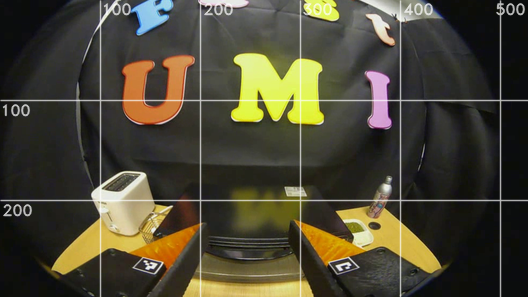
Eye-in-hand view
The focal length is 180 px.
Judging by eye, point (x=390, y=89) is 22.5 in from the camera.
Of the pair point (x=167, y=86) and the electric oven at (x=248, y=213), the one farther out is point (x=167, y=86).
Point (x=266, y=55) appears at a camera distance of 21.6 in.
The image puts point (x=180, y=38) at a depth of 18.6 in.
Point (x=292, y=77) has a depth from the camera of 22.2 in.
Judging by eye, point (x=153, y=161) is 21.4 in from the camera.
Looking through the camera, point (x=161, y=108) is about 20.4 in away.
